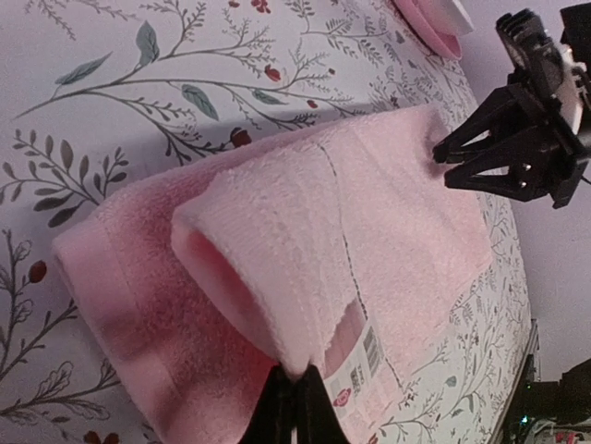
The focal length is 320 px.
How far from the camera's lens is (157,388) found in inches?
3.25

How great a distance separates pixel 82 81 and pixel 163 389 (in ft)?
0.392

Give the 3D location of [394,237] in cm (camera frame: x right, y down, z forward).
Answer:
(5.6, 1.1, 16.8)

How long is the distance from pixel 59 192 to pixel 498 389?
468 mm

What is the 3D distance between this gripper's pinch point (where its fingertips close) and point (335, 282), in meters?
0.042

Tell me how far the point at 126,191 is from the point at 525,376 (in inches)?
23.19

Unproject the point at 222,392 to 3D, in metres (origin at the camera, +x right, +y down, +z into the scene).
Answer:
(-0.024, 0.060, 0.095)

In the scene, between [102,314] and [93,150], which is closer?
[102,314]

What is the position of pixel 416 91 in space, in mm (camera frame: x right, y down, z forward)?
(132, -135, 301)

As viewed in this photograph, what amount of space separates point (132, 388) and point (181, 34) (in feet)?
0.510

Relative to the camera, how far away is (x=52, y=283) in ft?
0.270

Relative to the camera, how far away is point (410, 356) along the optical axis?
0.530ft

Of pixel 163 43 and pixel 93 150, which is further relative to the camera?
pixel 163 43

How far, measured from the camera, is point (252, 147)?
13.6 centimetres

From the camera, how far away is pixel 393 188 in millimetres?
175

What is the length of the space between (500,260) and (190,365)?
0.424m

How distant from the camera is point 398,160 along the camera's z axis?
0.188m

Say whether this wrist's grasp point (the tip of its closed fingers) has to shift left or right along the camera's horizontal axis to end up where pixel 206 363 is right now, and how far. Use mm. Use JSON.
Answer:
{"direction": "left", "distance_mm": 29}

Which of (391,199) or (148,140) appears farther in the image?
(391,199)

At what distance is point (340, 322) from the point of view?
119 mm

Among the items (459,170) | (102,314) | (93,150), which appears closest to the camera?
(102,314)

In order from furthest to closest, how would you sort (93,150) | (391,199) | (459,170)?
(459,170) > (391,199) > (93,150)

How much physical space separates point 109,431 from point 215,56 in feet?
0.567

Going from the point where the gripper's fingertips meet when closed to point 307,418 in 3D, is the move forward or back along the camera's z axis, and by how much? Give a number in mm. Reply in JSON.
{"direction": "back", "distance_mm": 30}

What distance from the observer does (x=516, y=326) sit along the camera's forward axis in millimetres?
389

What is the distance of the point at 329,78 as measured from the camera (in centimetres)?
20.2

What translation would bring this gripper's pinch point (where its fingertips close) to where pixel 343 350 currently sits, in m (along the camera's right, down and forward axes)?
(0.020, 0.001, 0.025)
